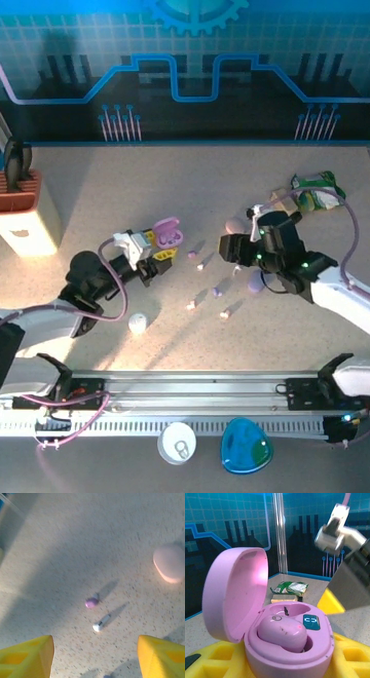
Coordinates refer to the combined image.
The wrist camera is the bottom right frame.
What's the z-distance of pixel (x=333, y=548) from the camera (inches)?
8.6 in

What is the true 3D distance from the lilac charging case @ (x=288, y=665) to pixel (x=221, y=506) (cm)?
65.9 cm

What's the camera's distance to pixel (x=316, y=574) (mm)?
817 mm

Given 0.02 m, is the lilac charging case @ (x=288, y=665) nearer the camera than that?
nope

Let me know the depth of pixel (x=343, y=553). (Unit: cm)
68.3 cm

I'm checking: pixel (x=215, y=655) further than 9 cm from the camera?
nope

